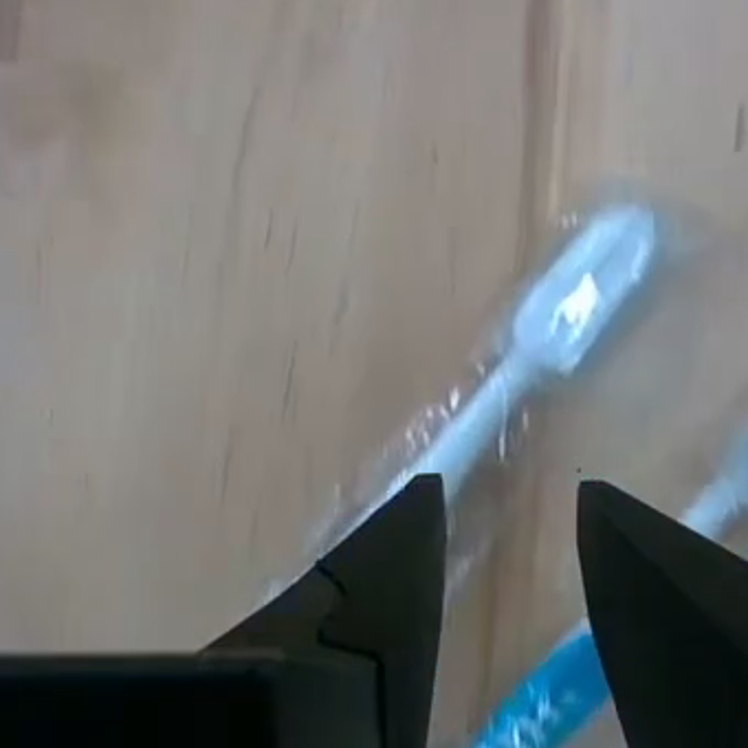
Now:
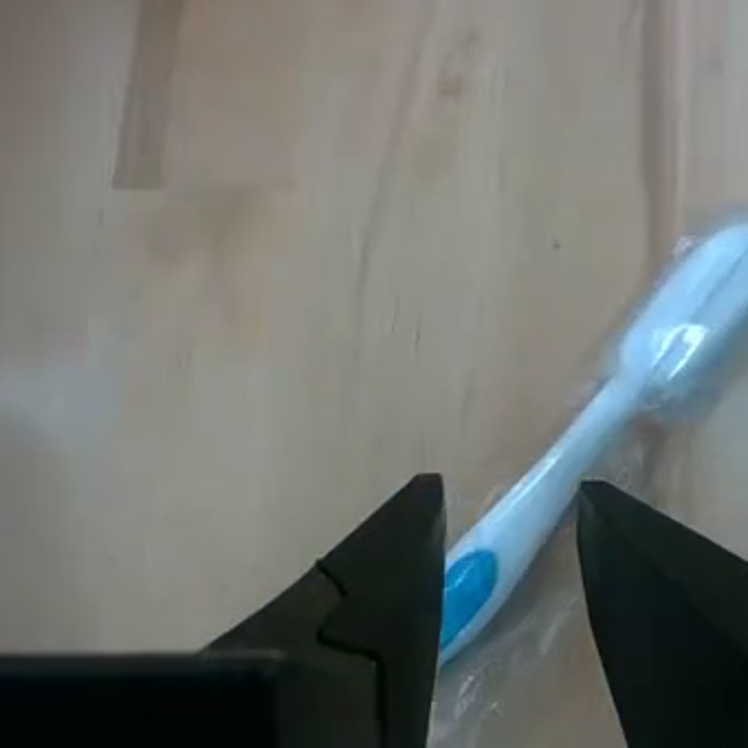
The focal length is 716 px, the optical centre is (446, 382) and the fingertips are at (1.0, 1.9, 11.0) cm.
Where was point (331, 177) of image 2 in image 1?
[206, 67]
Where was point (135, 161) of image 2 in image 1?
out of view
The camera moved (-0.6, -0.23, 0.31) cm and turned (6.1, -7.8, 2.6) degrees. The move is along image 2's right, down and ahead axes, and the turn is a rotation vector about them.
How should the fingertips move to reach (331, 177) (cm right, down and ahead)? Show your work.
Same point in image 1: (206, 67)
Lens distortion: small
Corrected for the turn = (206, 67) rotated by (-6.1, 7.8, -2.6) degrees = (306, 172)
Shift in x = 306 - 331 = -25 px
Pixels from centre = 306 - 446 = -140 px
Depth = (focal length × move right - pixels from centre × move ahead) / shift = (716 × (-0.6) - (-140) × 0.31) / (-25) = (-429.6 - (-43.4)) / (-25) = -386.2 / (-25) = 15.4 cm
Right of the camera = (x - centre x) × depth / focal length = (331 - 446) × 15.4 / 716 = -2.5 cm
Down from the camera = (y - centre y) × depth / focal length = (177 - 382) × 15.4 / 716 = -4.4 cm
Offset = (right, down, depth) - fingertips = (-2.5, -4.4, 15.4) - (1.0, 1.9, 11.0) = (-3.5, -6.3, 4.4) cm
Is that point where the fingertips would close? no
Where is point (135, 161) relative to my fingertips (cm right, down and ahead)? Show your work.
Same point in image 1: out of view, so can't triangulate
Depth ≈ 15.9 cm
Right of the camera = (x - centre x) × depth / focal length = (135 - 446) × 15.9 / 716 = -6.9 cm
Down from the camera = (y - centre y) × depth / focal length = (161 - 382) × 15.9 / 716 = -4.9 cm
Offset = (right, down, depth) - fingertips = (-6.9, -4.9, 15.9) - (1.0, 1.9, 11.0) = (-7.9, -6.8, 4.9) cm
Is that point where the fingertips would close? no
